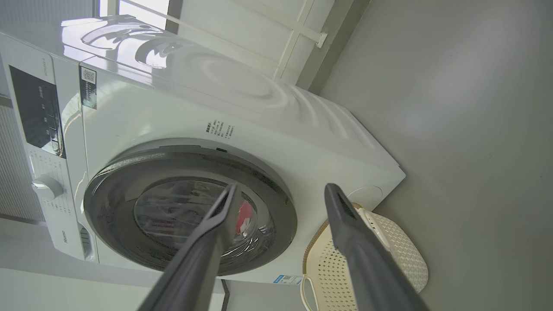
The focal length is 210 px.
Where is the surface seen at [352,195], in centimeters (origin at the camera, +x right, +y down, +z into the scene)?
(18.9, 10.3, 51.6)

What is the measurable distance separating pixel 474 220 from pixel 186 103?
553mm

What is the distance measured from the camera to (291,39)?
39.86 inches

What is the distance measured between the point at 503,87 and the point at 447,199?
0.239 metres

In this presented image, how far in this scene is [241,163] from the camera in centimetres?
38.2

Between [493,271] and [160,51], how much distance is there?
0.762 metres

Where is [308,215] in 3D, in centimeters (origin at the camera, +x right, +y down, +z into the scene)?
(8.6, 15.9, 54.1)

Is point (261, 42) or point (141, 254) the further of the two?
point (261, 42)

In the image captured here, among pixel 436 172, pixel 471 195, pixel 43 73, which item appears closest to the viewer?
pixel 43 73

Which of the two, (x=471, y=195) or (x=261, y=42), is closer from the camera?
(x=471, y=195)

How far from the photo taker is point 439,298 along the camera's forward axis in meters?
0.387

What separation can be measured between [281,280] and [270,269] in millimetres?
96

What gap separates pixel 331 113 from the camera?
0.648 m

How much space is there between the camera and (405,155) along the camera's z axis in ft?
1.801

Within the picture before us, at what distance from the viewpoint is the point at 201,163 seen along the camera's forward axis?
373mm

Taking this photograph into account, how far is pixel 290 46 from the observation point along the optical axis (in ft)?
3.387

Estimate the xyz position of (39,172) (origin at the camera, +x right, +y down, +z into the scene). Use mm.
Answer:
(-486, 39, 411)

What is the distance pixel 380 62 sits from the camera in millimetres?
746

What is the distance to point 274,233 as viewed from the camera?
524 millimetres

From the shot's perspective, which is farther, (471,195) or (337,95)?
(337,95)

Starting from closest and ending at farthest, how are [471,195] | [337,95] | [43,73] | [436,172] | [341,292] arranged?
[43,73] < [471,195] < [436,172] < [341,292] < [337,95]

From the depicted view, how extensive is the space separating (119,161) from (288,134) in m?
0.305

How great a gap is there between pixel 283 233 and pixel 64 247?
607mm
